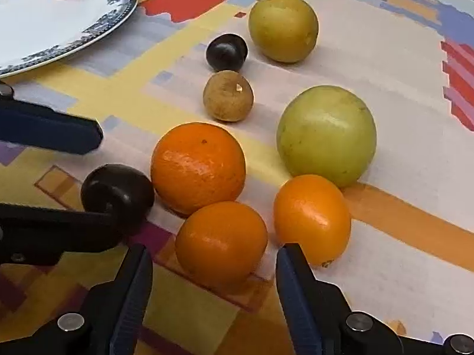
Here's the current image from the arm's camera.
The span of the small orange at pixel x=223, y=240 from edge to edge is 3 centimeters.
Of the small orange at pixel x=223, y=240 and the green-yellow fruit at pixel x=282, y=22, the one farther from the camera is the green-yellow fruit.
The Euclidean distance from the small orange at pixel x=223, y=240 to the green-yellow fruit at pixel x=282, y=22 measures 16 centimeters.
